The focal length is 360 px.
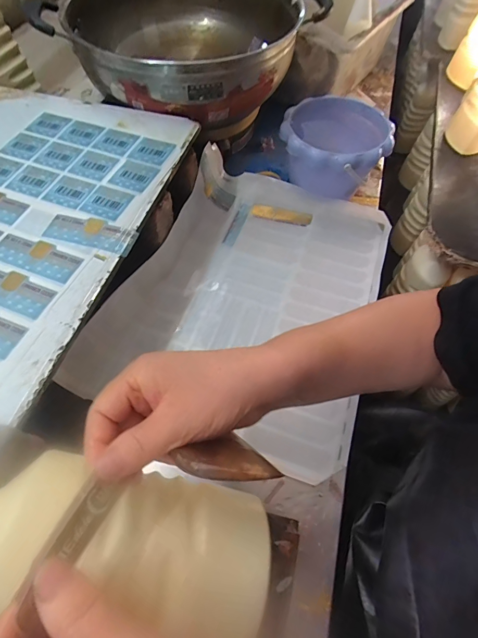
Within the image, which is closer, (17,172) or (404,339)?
(404,339)

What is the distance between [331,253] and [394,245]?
434mm

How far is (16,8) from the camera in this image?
876 mm

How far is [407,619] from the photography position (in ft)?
0.771

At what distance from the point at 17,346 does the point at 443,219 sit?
58.3 centimetres

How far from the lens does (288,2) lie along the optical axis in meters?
0.522

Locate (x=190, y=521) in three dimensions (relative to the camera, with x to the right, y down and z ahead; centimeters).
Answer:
(-3.3, 13.6, 24.6)

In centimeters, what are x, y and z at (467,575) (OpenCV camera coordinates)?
(13.5, 15.1, 21.5)

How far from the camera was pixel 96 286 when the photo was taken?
0.348 meters

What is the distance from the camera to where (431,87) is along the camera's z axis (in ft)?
3.194

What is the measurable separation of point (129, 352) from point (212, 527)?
24.3 centimetres

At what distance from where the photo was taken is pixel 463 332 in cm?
30.2

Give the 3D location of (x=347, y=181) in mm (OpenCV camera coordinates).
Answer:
(150, -191, 506)

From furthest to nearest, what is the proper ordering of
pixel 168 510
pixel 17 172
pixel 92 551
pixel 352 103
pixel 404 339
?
pixel 352 103 → pixel 17 172 → pixel 404 339 → pixel 168 510 → pixel 92 551

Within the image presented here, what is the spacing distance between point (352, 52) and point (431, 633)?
746mm

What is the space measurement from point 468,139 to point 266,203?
390 mm

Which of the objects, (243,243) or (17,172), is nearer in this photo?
(17,172)

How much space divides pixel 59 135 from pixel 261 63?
26.9 cm

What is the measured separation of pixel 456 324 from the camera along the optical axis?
311 mm

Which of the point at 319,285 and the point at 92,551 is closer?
the point at 92,551

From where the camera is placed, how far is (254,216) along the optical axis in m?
0.577

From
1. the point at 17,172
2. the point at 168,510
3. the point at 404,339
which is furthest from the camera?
the point at 17,172

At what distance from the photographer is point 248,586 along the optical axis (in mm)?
228
